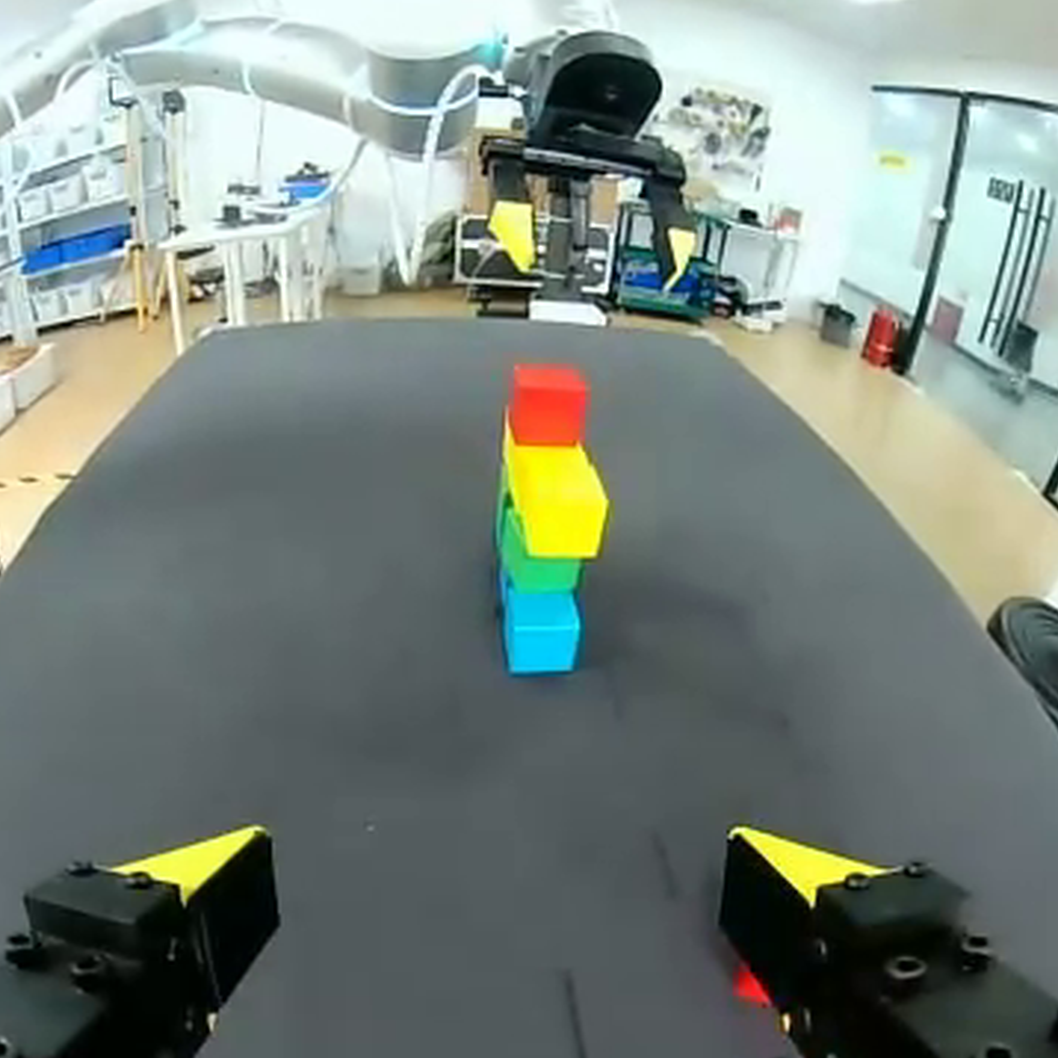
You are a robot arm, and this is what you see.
To grasp the top red cube at (551, 391), the gripper must open about 3 cm.
The scene depth at the yellow cube at (557, 492) is 25 cm.
